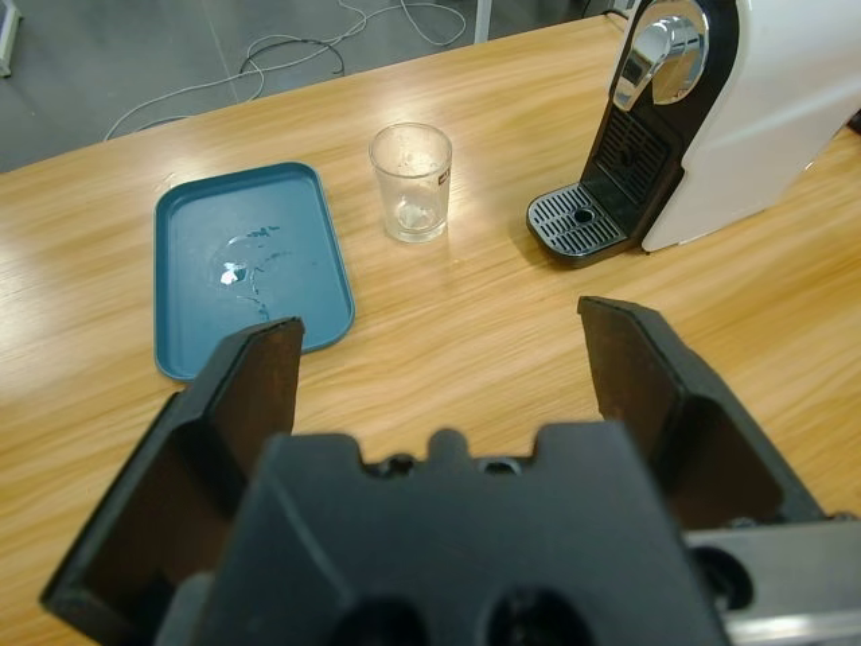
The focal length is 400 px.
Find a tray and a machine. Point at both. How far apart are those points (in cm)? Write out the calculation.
Tray: pixel (249, 263), depth ≈ 39.2 cm
Machine: pixel (700, 121), depth ≈ 27.1 cm
Difference in the image plane ≈ 37.2 cm
Depth difference = 39.2 − 27.1 = 12.1 cm
Distance = √(difference in the image plane² + depth difference²) = √(37.2² + 12.1²) = 39.1 cm
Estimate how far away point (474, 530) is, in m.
0.047
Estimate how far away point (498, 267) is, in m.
0.393
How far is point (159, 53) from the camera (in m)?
1.902
